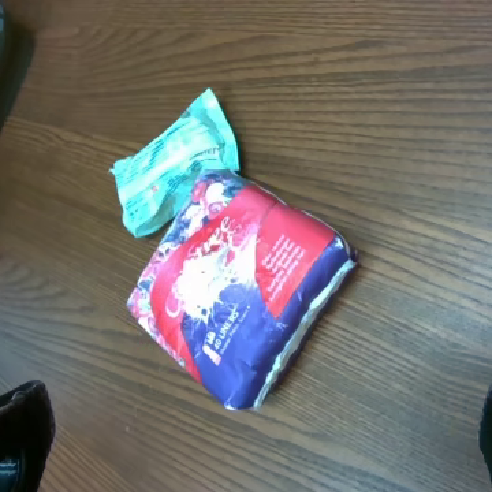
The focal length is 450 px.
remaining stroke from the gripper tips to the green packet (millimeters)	285
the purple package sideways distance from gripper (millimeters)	left 10
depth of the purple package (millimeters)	284
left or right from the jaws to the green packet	left
